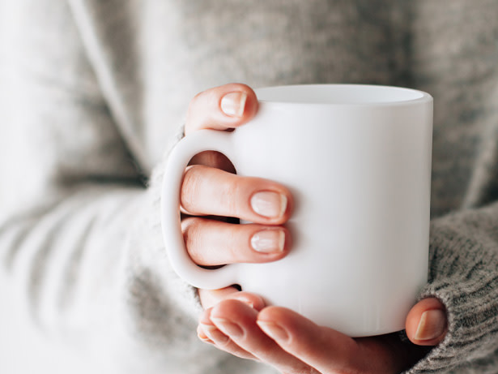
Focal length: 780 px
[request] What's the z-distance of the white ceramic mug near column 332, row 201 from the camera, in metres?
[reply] 0.303 m
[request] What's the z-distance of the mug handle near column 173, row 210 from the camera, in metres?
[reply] 0.314 m
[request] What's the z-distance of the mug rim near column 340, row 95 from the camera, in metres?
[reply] 0.361 m
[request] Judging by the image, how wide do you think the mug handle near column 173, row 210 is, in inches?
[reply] 1.4 in
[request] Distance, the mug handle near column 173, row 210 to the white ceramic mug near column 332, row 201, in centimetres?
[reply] 6.5 cm
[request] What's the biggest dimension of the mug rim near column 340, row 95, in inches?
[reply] 3.2 in
